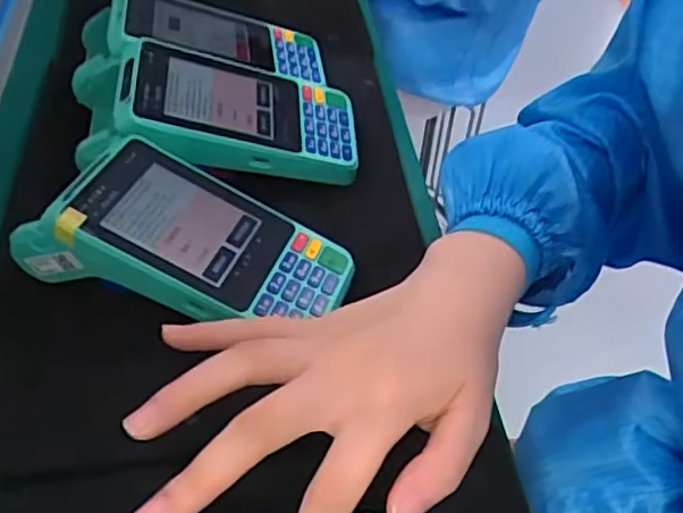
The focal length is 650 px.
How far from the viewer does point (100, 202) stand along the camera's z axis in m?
0.344

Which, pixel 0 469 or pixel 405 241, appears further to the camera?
pixel 405 241

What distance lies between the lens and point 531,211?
1.038 ft

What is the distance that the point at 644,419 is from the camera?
1.232ft

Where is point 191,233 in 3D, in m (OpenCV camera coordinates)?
(-0.079, -0.012, 0.351)

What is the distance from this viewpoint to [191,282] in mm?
335

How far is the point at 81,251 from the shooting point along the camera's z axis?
0.337m

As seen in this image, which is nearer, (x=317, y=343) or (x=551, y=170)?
(x=317, y=343)

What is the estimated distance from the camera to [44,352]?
356mm

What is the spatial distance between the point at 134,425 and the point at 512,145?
0.224m

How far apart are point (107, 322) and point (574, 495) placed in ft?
0.975

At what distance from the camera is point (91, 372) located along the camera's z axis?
347 mm

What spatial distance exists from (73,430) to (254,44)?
1.061 ft

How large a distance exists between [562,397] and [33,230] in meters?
0.349

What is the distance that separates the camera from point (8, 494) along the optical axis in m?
0.300

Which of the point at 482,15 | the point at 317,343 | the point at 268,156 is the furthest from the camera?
the point at 482,15

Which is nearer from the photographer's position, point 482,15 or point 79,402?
point 79,402

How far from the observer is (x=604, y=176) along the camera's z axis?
36.6 cm

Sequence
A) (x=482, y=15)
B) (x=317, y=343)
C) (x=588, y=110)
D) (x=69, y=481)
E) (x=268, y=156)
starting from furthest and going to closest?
1. (x=482, y=15)
2. (x=268, y=156)
3. (x=588, y=110)
4. (x=69, y=481)
5. (x=317, y=343)

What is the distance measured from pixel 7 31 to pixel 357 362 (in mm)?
471

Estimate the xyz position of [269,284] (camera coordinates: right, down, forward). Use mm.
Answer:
(-38, 15, 348)

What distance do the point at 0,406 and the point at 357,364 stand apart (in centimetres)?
19.7

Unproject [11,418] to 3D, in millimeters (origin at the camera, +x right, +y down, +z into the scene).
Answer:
(-162, 80, 329)
